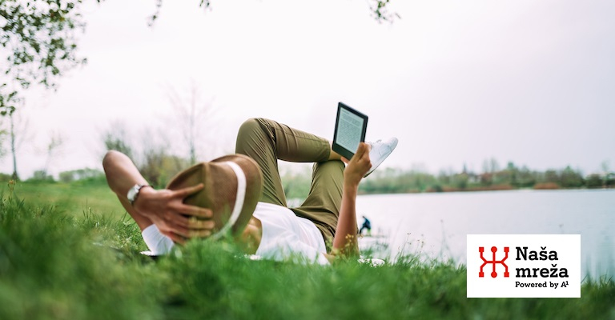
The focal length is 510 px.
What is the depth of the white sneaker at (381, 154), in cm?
306.6
